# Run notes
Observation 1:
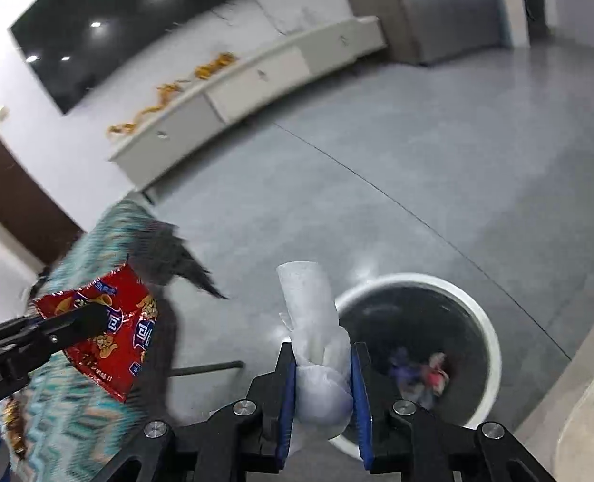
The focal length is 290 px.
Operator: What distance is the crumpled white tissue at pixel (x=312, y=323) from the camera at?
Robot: 10.8 cm
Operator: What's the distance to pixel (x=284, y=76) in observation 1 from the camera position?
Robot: 152.8 cm
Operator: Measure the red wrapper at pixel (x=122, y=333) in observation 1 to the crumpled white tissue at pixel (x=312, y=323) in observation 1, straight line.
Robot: 11.7 cm
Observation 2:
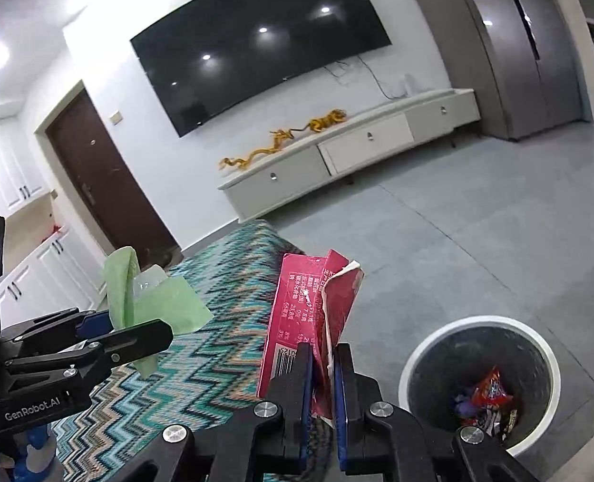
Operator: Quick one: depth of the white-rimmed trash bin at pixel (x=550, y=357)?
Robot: 27.2 cm
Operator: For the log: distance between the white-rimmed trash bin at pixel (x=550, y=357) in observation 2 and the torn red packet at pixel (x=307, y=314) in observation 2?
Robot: 40.2 cm
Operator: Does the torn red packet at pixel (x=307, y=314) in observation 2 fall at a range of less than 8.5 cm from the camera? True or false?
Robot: false
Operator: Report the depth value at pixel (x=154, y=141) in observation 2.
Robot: 182.3 cm
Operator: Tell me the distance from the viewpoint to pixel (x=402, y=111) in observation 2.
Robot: 163.7 cm
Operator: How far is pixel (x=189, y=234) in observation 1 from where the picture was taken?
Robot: 118.6 cm
